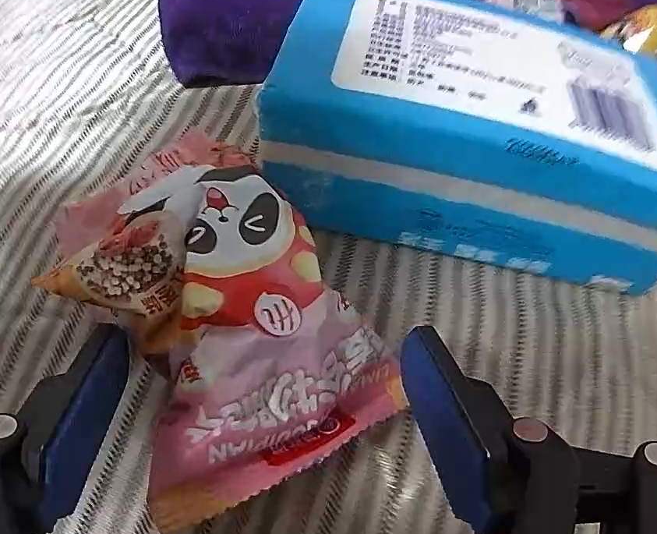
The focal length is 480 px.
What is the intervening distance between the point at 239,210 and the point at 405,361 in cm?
5.5

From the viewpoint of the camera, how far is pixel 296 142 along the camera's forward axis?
0.14m

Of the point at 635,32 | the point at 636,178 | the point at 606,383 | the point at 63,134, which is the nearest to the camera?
the point at 636,178

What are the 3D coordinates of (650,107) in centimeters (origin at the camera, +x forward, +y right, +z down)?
(13.5, 11.6, -5.1)

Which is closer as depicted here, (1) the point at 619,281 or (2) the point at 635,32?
(1) the point at 619,281

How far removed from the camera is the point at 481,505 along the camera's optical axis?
2.75 inches

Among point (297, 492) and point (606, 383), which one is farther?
point (606, 383)

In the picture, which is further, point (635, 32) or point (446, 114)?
point (635, 32)

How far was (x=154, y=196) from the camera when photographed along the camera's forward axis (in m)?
0.12

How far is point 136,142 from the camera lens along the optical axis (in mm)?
187

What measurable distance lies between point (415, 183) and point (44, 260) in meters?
0.13

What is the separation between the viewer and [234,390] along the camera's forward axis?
0.10 metres

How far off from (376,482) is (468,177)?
0.09 meters

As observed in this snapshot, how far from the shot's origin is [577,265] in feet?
0.51

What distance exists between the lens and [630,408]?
0.14 m

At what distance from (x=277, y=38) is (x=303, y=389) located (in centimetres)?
15.8

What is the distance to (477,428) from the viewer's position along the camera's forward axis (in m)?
0.08

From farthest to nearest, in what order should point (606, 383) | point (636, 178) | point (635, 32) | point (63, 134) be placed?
point (635, 32)
point (63, 134)
point (606, 383)
point (636, 178)

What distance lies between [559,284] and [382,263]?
6.9 centimetres

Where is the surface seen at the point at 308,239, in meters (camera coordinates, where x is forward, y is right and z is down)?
(0.120, -0.005, -0.007)

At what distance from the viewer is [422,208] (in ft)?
0.49

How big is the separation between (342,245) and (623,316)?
0.11 m

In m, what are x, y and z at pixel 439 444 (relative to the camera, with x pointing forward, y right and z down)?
(0.092, 0.023, 0.037)
